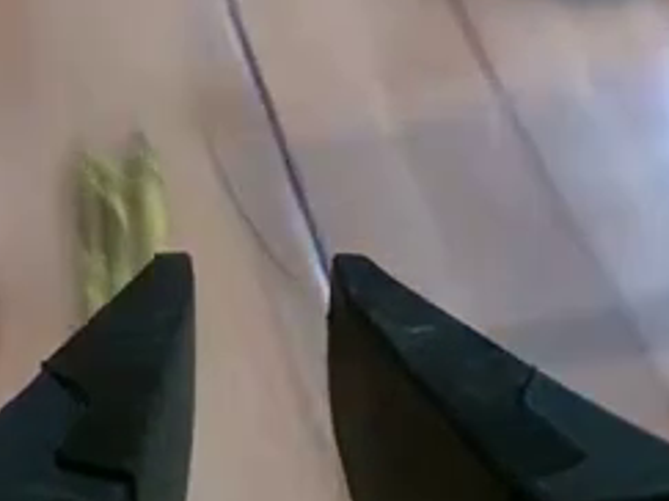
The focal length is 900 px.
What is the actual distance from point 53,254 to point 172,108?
0.077 meters

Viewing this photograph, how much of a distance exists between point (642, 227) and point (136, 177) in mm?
182

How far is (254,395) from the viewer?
28.6 cm

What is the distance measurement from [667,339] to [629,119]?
95 millimetres

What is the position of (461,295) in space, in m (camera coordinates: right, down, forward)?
(0.041, 0.014, 0.315)

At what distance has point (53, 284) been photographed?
0.294 metres

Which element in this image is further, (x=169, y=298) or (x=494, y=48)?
(x=494, y=48)

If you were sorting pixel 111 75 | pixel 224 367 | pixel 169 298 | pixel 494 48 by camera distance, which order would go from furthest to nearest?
pixel 494 48, pixel 111 75, pixel 224 367, pixel 169 298

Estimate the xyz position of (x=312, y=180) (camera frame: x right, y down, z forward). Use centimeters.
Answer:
(-0.9, -2.6, 33.2)

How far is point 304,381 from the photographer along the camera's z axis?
0.953 ft

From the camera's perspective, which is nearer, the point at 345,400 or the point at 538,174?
the point at 345,400

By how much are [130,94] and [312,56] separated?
0.251 ft

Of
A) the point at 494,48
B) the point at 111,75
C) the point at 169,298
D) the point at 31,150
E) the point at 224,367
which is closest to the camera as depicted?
the point at 169,298

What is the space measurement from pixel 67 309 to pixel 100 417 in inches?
9.25

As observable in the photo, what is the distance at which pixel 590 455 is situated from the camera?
0.068 meters

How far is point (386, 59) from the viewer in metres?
0.369

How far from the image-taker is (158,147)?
330 mm

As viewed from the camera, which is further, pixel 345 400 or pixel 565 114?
pixel 565 114

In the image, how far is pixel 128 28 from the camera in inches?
14.17

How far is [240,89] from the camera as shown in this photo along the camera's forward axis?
35.0 centimetres

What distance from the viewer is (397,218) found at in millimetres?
328

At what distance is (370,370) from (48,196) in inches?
9.71

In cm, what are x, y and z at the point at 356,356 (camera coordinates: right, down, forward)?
(0.2, 1.1, 9.5)
